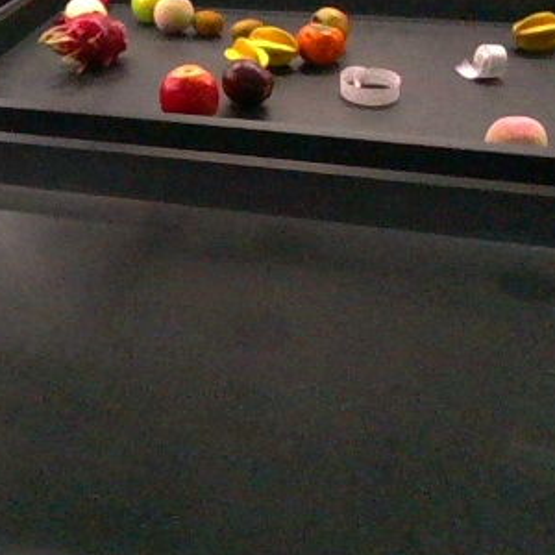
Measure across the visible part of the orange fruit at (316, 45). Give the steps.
Actual size ≈ 8.3 cm
Edge pixels: (298, 45), (345, 45)
Apparent size = 345 − 298 = 47 px
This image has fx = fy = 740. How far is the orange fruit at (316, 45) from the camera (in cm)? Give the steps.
Depth = focal length × actual size ÷ apparent size = 740 × 8.3 ÷ 47 = 130.7 cm
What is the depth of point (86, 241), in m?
0.884
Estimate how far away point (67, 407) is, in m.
0.665
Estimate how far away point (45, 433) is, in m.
0.640
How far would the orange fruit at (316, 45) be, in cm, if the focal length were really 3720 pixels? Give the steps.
Depth = focal length × actual size ÷ apparent size = 3720 × 8.3 ÷ 47 = 656.9 cm
